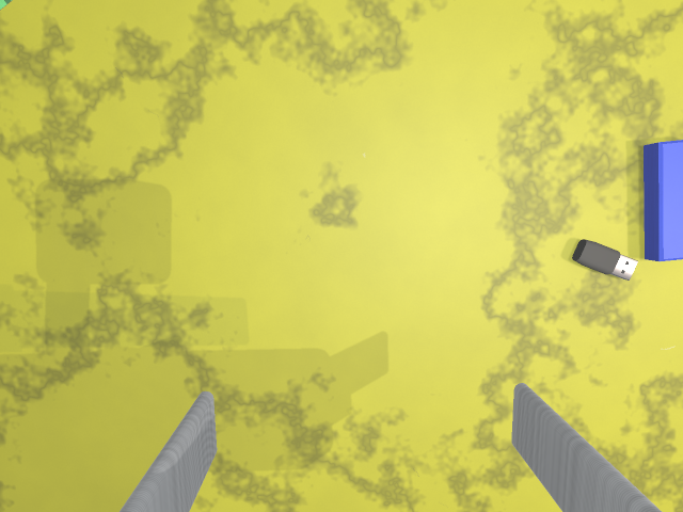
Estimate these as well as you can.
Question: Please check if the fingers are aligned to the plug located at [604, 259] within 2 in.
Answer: No

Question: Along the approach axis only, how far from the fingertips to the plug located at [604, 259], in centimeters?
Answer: Moving straight along its axis, the tool tip reaches the level of the plug located at [604, 259] after 9.1 cm.

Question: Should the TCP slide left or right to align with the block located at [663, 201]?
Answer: With respect to the fingers, the block located at [663, 201] is located on the right.

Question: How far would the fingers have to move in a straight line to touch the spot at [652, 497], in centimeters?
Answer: The straight-line distance between the gripper tips and the spot at [652, 497] is 23.8 cm.

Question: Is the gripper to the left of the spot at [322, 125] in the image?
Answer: No

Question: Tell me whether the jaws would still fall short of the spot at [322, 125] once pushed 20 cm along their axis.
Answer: No

